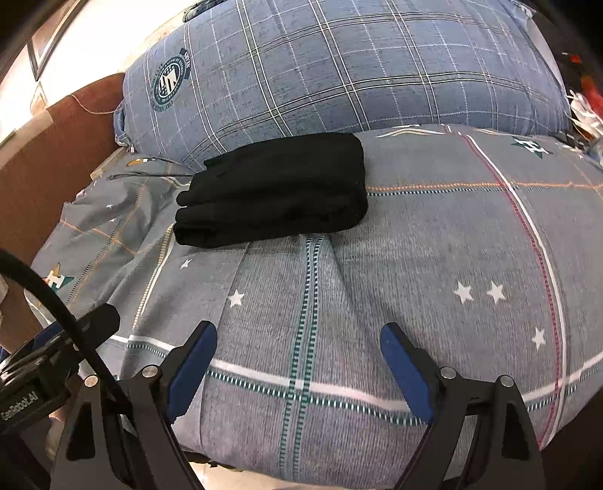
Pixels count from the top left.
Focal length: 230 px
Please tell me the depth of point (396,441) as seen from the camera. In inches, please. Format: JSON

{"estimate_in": 3.7}

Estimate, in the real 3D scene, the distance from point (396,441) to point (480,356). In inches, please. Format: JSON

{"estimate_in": 2.9}

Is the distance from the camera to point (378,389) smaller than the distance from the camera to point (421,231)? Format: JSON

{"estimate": true}

